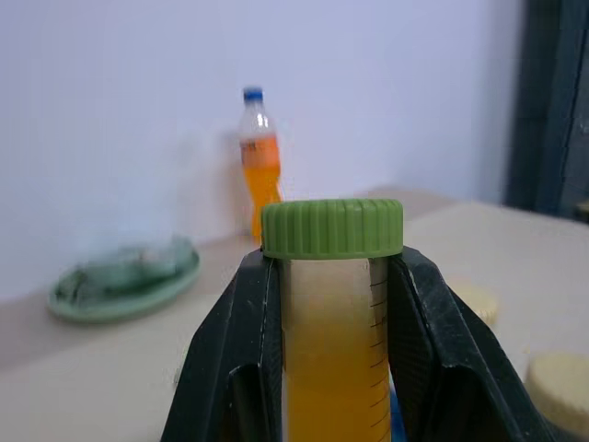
**Question:** Tell me which of point (309, 267) and point (229, 138) sits nearer to the lens.
A) point (309, 267)
B) point (229, 138)
**Answer:** A)

**Question:** Tell me which of point (259, 167) and point (434, 272) sits nearer to the lens.
A) point (434, 272)
B) point (259, 167)
**Answer:** A)

**Question:** the depth at point (394, 261)?
A) 8.2 cm
B) 14.6 cm
**Answer:** A)

**Question:** Camera-to-point (271, 219) range?
A) 18.1 cm
B) 8.3 cm
**Answer:** B)

**Question:** Estimate the camera's range to point (282, 299).
A) 8.6 cm
B) 15.8 cm
**Answer:** A)

